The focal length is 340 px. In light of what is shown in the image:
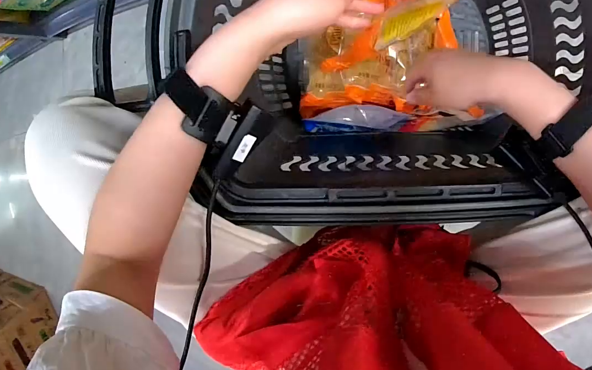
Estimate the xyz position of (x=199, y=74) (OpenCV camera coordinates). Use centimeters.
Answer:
(-7.1, -7.5, 22.5)

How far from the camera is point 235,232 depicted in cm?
34.2

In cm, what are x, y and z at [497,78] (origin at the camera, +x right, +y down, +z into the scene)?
(15.3, -8.4, 22.1)

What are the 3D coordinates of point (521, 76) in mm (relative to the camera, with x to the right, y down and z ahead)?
(169, -84, 208)

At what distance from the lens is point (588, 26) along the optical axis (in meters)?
0.25

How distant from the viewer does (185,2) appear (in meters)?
0.31

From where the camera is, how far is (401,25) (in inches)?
14.01

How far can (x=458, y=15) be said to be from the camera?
53.6cm

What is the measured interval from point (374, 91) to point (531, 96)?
26.0 cm

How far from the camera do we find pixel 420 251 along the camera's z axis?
32.6 centimetres

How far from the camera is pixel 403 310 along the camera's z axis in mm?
265

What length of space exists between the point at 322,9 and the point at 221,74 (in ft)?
0.29

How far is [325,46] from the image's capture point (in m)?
0.46

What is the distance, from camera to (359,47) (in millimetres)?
333
